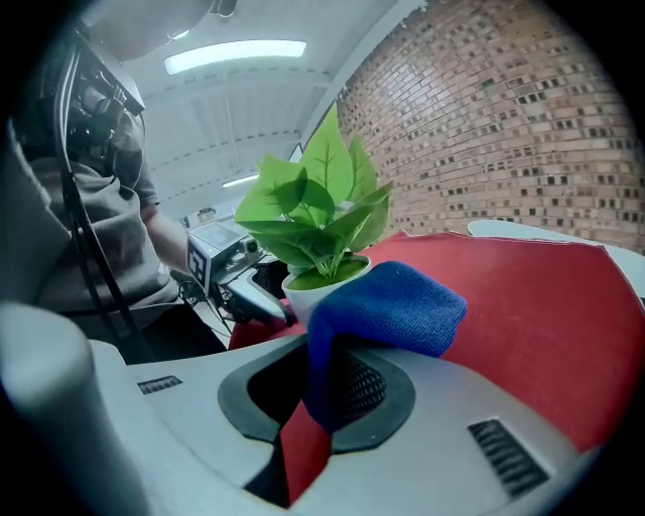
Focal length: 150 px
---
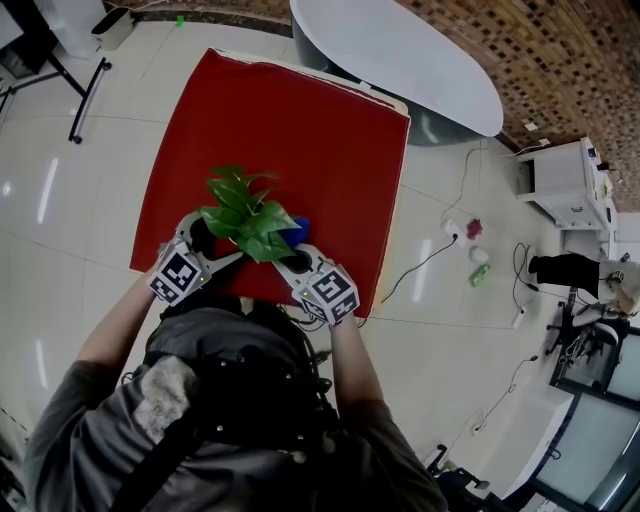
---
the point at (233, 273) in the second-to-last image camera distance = 0.20 m
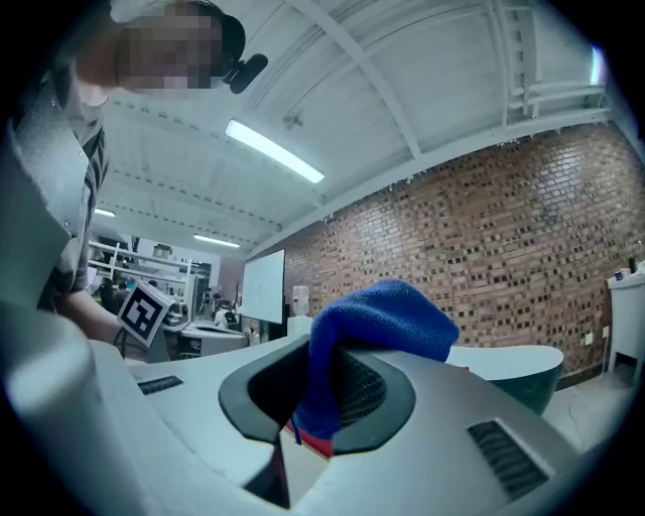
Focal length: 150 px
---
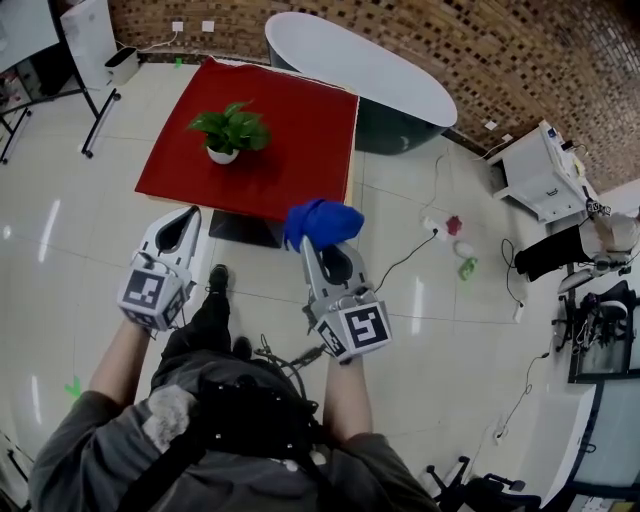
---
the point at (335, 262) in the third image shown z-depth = 2.56 m
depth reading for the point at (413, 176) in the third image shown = 1.83 m
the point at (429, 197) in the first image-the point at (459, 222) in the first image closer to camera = the point at (459, 222) in the first image
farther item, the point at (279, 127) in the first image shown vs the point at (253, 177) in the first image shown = the point at (253, 177) in the first image shown
